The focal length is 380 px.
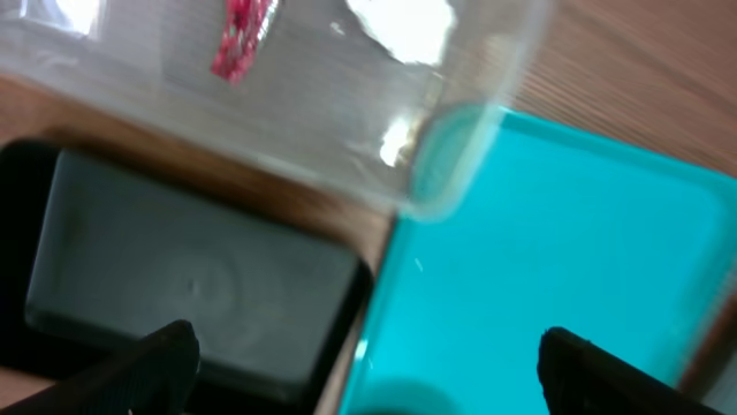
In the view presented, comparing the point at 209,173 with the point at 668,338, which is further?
the point at 668,338

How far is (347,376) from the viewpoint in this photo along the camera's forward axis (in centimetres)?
35.8

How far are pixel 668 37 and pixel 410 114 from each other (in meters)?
0.22

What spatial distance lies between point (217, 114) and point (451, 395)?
13.37 inches

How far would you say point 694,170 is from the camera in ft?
1.06

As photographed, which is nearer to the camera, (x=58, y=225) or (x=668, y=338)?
(x=58, y=225)

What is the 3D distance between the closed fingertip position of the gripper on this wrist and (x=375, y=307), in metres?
0.25

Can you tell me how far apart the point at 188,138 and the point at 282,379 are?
23.4cm

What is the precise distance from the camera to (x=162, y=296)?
324mm

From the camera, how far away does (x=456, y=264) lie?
33.6 centimetres

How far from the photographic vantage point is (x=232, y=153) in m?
0.30

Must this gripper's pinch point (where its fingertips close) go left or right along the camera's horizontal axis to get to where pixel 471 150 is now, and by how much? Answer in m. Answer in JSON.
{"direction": "right", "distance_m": 0.085}

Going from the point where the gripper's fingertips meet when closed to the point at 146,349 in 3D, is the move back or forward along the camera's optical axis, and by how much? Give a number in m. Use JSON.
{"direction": "back", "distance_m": 0.021}

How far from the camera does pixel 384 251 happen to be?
1.081 feet

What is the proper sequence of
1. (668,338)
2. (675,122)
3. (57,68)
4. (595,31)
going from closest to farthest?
(57,68)
(595,31)
(675,122)
(668,338)

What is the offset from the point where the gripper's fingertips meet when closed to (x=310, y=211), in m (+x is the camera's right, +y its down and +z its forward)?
(-0.049, -0.031, 0.221)

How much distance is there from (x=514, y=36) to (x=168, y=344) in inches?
12.19

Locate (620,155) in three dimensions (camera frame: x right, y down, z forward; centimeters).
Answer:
(21.6, -4.6, 32.0)

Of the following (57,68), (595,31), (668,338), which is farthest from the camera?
(668,338)

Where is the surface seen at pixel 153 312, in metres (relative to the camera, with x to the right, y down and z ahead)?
(-0.190, 0.092, 0.327)

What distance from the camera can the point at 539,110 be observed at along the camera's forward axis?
1.010ft

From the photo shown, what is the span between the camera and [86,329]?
32.6cm

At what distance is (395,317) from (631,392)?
0.29 meters

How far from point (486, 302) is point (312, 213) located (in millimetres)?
181

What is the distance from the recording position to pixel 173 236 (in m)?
0.31

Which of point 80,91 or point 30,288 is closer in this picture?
point 80,91

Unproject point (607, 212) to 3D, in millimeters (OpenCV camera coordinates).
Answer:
(214, 4, 335)
